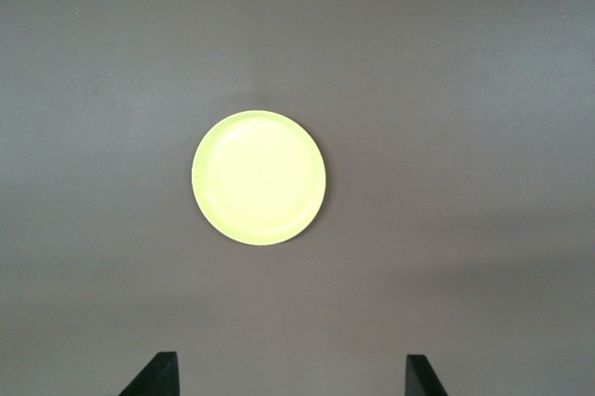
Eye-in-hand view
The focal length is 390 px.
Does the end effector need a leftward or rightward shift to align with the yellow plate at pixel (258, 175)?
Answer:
left
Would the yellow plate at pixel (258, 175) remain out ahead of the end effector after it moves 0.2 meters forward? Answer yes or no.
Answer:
yes
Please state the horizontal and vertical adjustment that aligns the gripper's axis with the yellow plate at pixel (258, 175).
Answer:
0.075 meters left / 0.084 meters up
